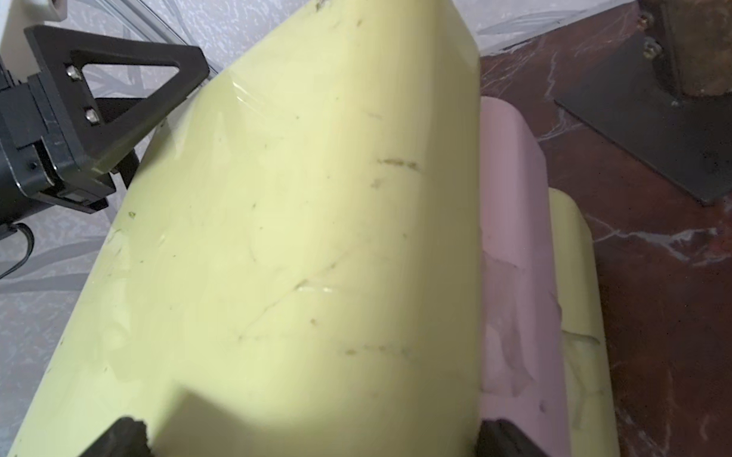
Prompt: Where along the depth axis is pixel column 392, row 102, counting from the camera? [inches] No need to be exact. Digits only.
Response: 4

Prompt: Where along the depth axis is pixel column 357, row 294, counting from the camera? [inches] No need to be exact. Digits only.
Response: 4

Prompt: distance pixel column 330, row 118 and pixel column 211, row 93
[inches] No need to be exact. Digits only.
Response: 4

Prompt: Is pixel column 723, row 273 or pixel column 134, row 332 the nearer one?
Response: pixel column 134, row 332

Prompt: I'd like the distance from the camera to pixel column 206, row 233. [inches] No need to be exact. Digits only.
Response: 5

Prompt: How much distance separates the camera from pixel column 211, row 93? [inches] No need to be exact. Digits only.
Response: 7

